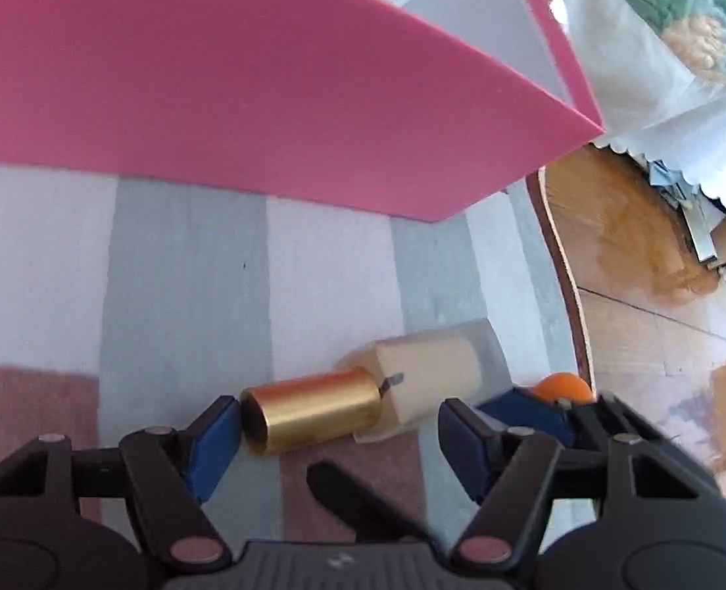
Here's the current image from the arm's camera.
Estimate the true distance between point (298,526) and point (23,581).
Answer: 0.127 m.
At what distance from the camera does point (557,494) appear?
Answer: 0.091 m.
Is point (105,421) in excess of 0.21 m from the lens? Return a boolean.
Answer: False
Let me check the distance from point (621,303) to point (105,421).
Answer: 0.432 m.
